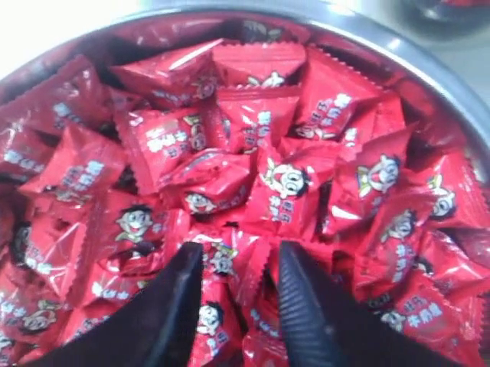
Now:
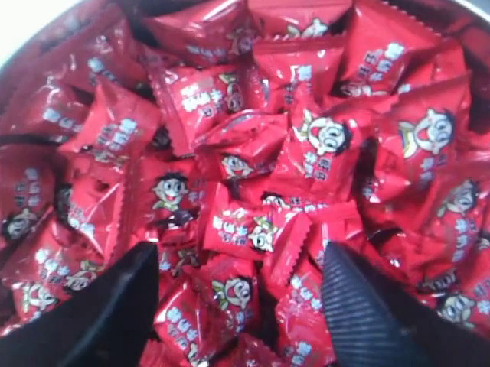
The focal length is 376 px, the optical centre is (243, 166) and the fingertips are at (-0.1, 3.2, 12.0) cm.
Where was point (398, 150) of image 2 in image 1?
[354, 190]
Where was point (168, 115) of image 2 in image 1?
[133, 156]
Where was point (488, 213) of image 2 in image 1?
[424, 239]
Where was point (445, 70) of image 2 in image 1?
[386, 117]
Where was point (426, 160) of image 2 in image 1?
[376, 199]
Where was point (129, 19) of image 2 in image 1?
[96, 66]
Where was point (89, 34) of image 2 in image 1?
[56, 82]
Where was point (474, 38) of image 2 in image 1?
[407, 88]
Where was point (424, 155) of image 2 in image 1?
[375, 194]
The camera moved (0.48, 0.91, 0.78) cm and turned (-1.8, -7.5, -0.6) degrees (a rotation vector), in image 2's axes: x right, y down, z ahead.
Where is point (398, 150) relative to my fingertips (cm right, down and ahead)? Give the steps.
In image 1: (354, 190)
Lens distortion: small
Corrected for the turn = (354, 190) rotated by (1.8, 7.5, 0.6) degrees = (410, 181)
Parallax in y = 181 - 150 = 31 px
Pixels from centre = 181 - 166 = 15 px
Depth = (focal length · move down - pixels from centre · move ahead) / parallax = (376 · 0.91 - 15 · 0.78) / 31 = (342.16 - 11.7) / 31 = 330.46 / 31 = 10.7 cm
Right of the camera = (x - centre x) · depth / focal length = (398 - 243) · 10.7 / 376 = 4.4 cm
Down from the camera = (y - centre y) · depth / focal length = (150 - 166) · 10.7 / 376 = -0.5 cm
Offset = (right, down, depth) - fingertips = (4.4, -0.5, 10.7) - (-0.1, 3.2, 12.0) = (4.5, -3.7, -1.3) cm
Would closing now pinch that exact spot? no
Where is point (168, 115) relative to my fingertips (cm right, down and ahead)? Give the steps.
In image 1: (133, 156)
Lens distortion: small
Corrected for the turn = (133, 156) rotated by (1.8, 7.5, 0.6) degrees = (185, 144)
Parallax in y = 144 - 115 = 29 px
Pixels from centre = 144 - 166 = -22 px
Depth = (focal length · move down - pixels from centre · move ahead) / parallax = (376 · 0.91 - (-22) · 0.78) / 29 = (342.16 - (-17.16)) / 29 = 359.32 / 29 = 12.4 cm
Right of the camera = (x - centre x) · depth / focal length = (168 - 243) · 12.4 / 376 = -2.5 cm
Down from the camera = (y - centre y) · depth / focal length = (115 - 166) · 12.4 / 376 = -1.7 cm
Offset = (right, down, depth) - fingertips = (-2.5, -1.7, 12.4) - (-0.1, 3.2, 12.0) = (-2.4, -4.9, 0.4) cm
Would closing now pinch that exact spot? no
